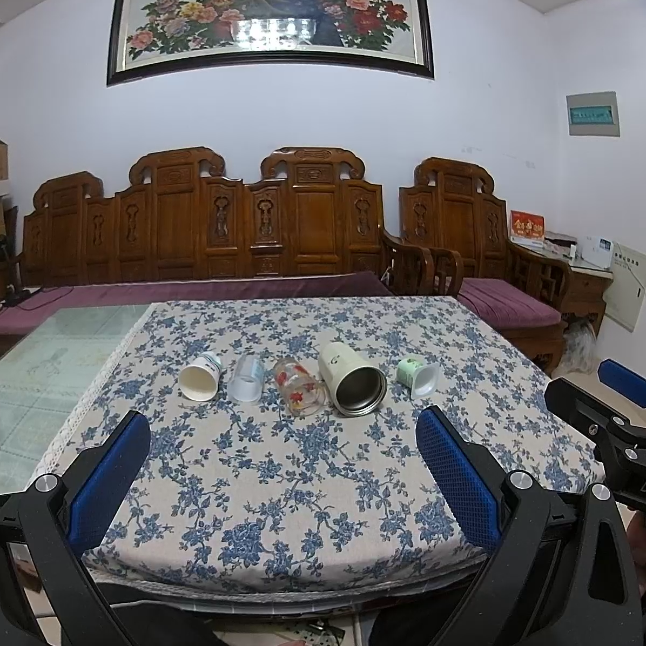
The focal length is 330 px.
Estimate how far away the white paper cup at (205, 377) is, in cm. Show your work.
Actual size ≈ 7.3 cm
Opposite edges: (179, 371), (220, 381)
Size in the image = √((220 - 179)² + (381 - 371)²) = 42 px
Depth = focal length · actual size / size in the image = 330 · 7.3 / 42 = 57.4 cm
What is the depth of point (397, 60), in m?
1.32
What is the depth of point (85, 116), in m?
1.40
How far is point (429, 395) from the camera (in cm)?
56.1
